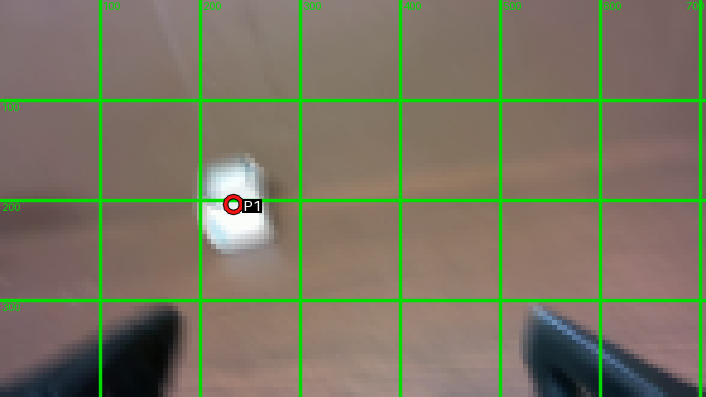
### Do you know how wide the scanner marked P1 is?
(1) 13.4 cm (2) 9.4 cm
2

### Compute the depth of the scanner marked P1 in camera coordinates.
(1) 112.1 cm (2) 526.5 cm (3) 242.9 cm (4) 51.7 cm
4

